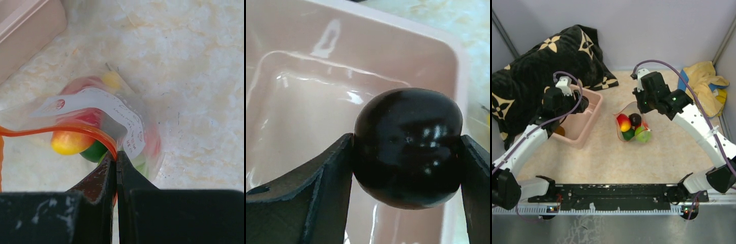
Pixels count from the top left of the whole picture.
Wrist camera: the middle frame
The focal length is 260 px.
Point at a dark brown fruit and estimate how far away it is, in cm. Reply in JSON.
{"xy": [408, 128], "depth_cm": 11.5}
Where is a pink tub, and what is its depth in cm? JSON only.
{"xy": [356, 5], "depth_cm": 22.8}
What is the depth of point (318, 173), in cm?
8.7
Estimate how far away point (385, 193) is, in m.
0.12
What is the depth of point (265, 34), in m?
0.27
